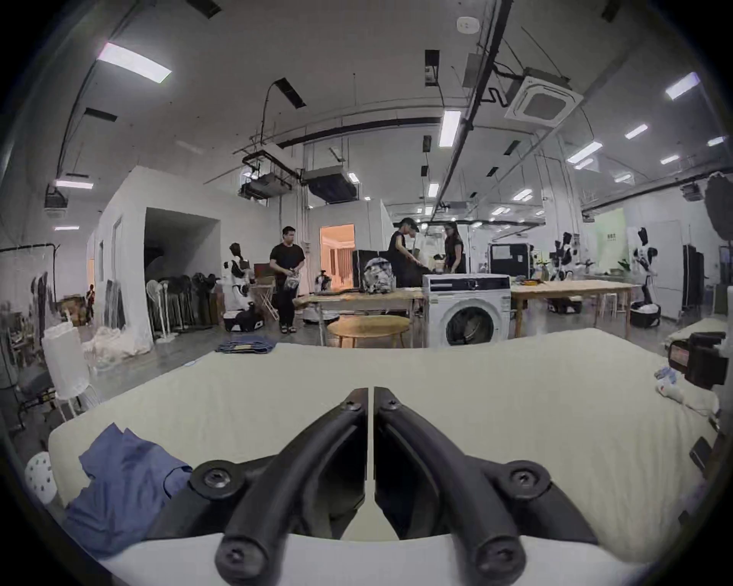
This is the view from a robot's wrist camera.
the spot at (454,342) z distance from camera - 146.5 centimetres
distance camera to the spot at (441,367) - 70.8 centimetres
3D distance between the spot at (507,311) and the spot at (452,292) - 43.3 centimetres
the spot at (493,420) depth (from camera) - 39.0 centimetres
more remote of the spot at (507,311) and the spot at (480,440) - the spot at (507,311)
